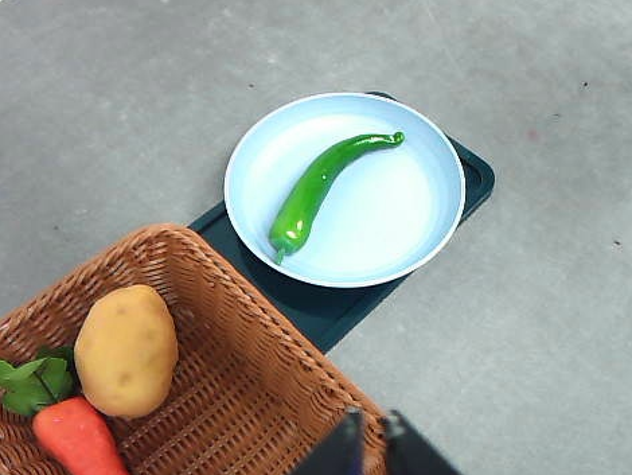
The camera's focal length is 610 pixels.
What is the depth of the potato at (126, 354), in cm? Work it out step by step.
Actual size: about 8.7 cm
Opposite edges: (112, 291), (140, 416)
Size in pixels = sqrt((140 - 112)^2 + (416 - 291)^2) = 128 px
Distance from the camera = focal length * actual size / size in pixels = 610 * 8.7 / 128 = 41.5 cm
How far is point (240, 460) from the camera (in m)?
0.42
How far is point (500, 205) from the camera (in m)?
0.54
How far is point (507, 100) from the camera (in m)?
0.60
